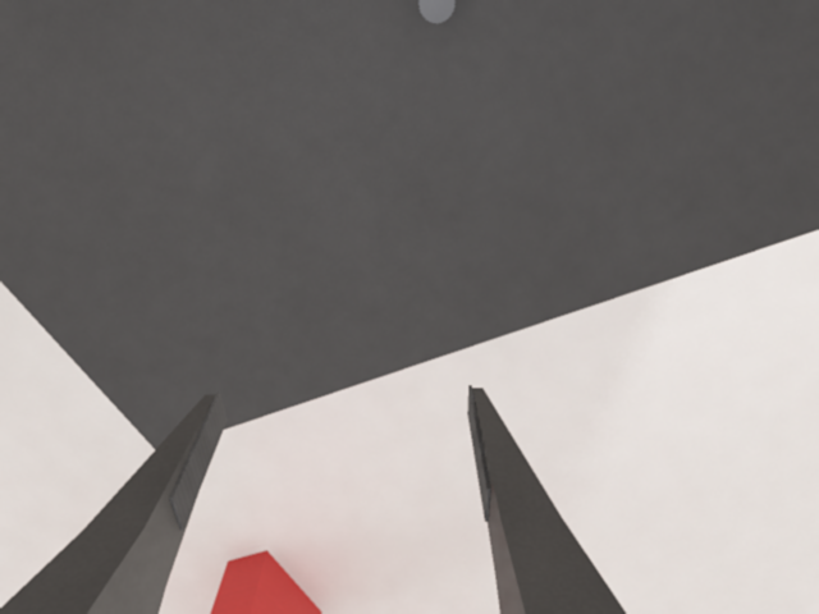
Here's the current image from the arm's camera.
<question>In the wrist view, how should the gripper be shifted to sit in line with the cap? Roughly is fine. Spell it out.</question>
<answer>Right three centimetres and up eight centimetres</answer>
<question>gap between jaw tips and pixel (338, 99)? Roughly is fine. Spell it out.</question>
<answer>Twenty-one centimetres</answer>
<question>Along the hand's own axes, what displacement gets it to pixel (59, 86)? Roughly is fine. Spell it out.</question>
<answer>Left seventeen centimetres, up four centimetres and forward twenty-one centimetres</answer>
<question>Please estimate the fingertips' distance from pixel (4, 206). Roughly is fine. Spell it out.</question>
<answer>Thirty-one centimetres</answer>
